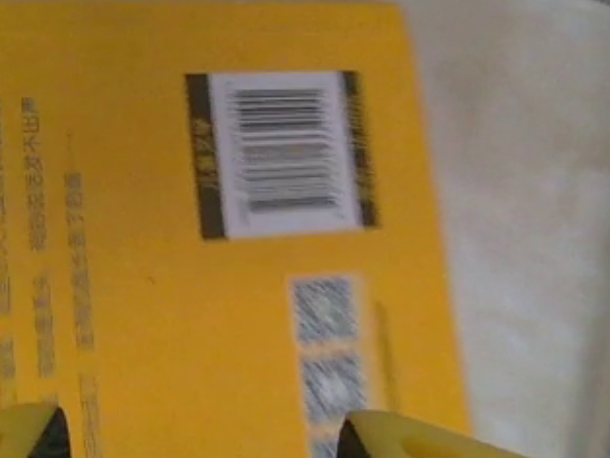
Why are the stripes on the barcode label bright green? They aren't green, they're dark stripes on a white background.
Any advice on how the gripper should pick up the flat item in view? Grip it gently by an edge so the cover doesn't bend or crease.
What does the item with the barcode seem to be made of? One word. Paper
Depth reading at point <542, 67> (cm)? roughly 21.2 centimeters
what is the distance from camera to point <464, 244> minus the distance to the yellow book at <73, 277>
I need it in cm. roughly 4.8 centimeters
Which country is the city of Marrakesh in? Marrakesh is in Morocco.
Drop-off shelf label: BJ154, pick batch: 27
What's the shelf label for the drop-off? BJ154
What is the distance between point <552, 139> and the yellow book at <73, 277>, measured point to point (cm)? roughly 13.1 centimeters
